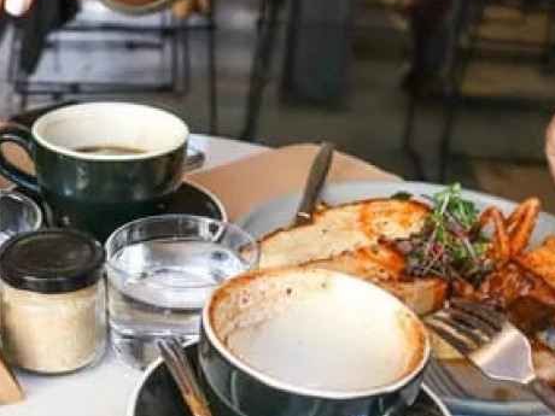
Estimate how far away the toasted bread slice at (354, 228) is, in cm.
92.9
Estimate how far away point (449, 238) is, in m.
0.902
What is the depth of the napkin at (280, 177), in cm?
108.1
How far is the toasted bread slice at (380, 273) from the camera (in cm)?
85.7
